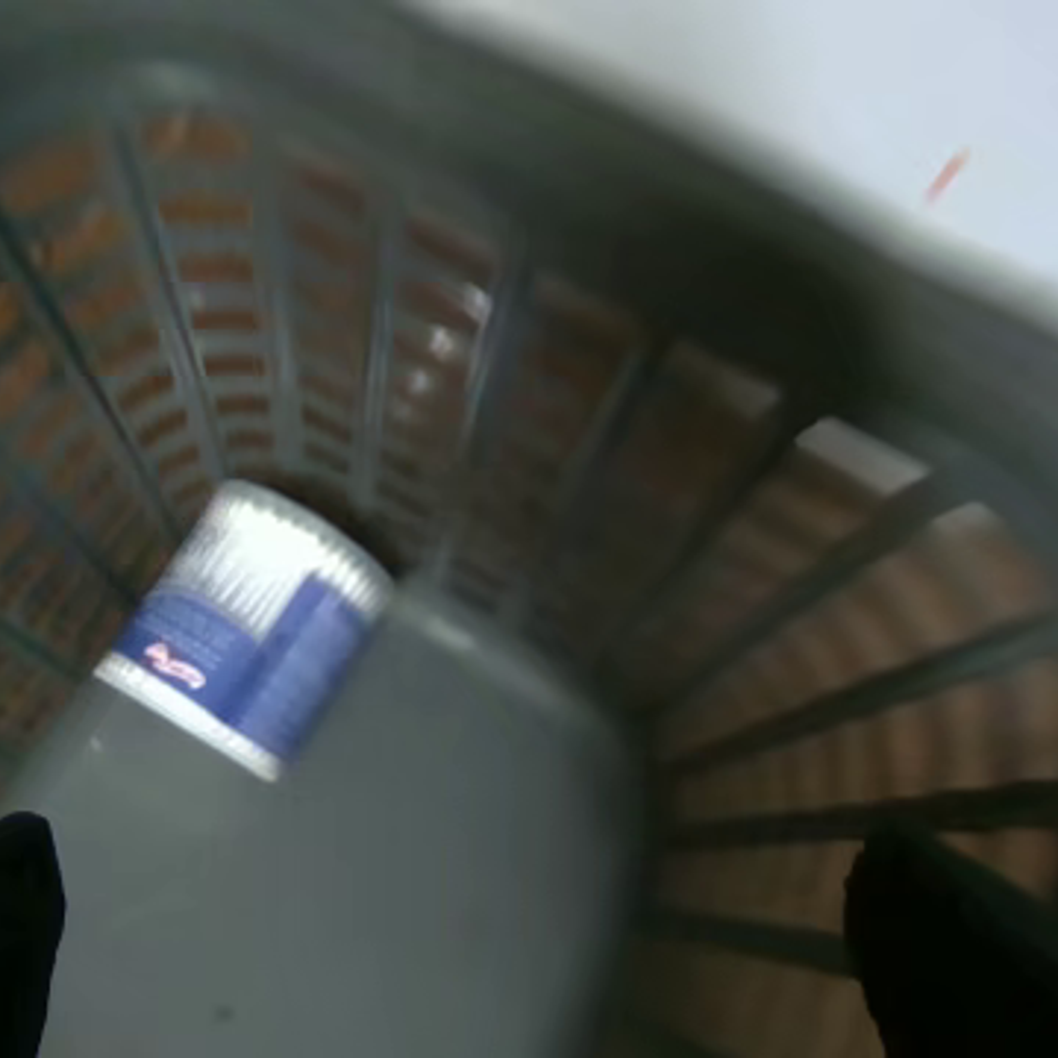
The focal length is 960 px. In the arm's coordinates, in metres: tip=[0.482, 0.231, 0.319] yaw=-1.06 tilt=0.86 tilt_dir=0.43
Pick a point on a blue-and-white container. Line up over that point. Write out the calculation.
Blue-and-white container: at (236, 650)
Going straight down, the gripper lands at: (369, 915)
Error right in the picture ≈ -0.049 m
Error up in the picture ≈ 0.082 m
Picture right, in the arm's axes = (cos(yaw), sin(yaw)) = (cos(-1.06), sin(-1.06)) = (0.489, -0.872)
Picture up, in the arm's axes = (-sin(yaw), cos(yaw)) = (0.872, 0.489)
Move = error right × picture right + error up × picture up = -0.049 × (0.489, -0.872) + 0.082 × (0.872, 0.489) = (0.048, 0.083) m
New position = tip + move = (0.482, 0.231) + (0.048, 0.083) = (0.530, 0.314) m
Distance to move = √(0.048² + 0.083²) = 0.096 m
Lined up before moving (within 0.02 m)? 0.096 ≥ 0.02, so no
